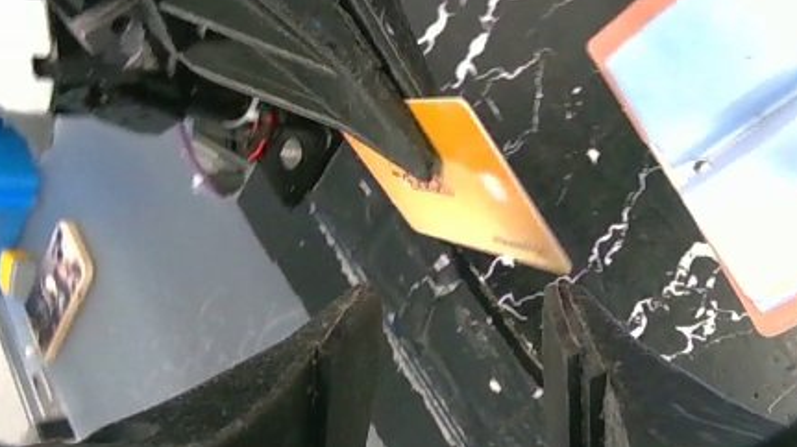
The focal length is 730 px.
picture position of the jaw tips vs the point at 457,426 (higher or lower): higher
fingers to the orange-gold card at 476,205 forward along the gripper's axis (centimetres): 4.1
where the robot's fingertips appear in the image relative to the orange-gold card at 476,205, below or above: below
